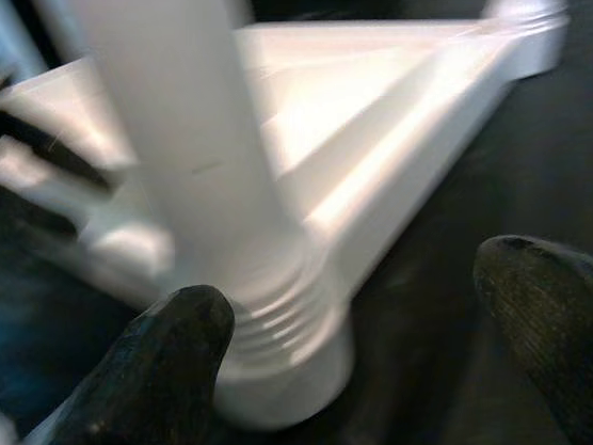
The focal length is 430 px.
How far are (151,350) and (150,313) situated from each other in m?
0.01

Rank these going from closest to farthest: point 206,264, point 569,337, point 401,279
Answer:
point 569,337
point 206,264
point 401,279

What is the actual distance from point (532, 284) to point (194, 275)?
86 millimetres

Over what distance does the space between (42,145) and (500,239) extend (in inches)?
8.00

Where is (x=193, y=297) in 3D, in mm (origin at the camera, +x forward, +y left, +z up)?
(87, 21, -15)

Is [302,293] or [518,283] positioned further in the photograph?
[302,293]

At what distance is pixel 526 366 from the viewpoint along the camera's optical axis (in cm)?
8.2

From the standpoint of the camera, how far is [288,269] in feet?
0.41

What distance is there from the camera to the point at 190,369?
0.08 metres

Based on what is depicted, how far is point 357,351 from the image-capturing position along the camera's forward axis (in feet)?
0.56

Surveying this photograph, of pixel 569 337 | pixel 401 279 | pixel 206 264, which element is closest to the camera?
pixel 569 337

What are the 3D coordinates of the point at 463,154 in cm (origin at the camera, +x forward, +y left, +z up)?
(28.3, -11.1, 4.5)

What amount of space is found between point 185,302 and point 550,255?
0.07 meters

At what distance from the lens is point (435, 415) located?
0.14 m

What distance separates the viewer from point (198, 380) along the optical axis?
79 millimetres

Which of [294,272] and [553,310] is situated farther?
[294,272]

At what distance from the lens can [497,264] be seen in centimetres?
9.2

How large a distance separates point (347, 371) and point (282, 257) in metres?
0.06

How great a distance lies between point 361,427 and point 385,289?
2.55 inches

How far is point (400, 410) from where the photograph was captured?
5.80 inches

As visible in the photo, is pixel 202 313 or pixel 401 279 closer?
pixel 202 313

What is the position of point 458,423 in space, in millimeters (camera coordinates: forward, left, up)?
(141, -54, -67)

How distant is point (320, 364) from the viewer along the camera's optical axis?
14.5 centimetres
